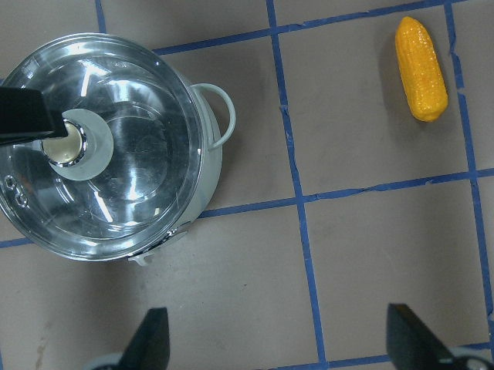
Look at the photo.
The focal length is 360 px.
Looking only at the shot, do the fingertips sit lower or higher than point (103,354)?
higher

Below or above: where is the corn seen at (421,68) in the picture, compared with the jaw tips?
above

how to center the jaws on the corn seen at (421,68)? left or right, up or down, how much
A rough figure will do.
203 mm to the right, 178 mm up

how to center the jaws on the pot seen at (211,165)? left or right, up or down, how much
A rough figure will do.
57 mm to the left, 57 mm up

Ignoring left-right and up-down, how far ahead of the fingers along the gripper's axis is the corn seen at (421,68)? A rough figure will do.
303 mm

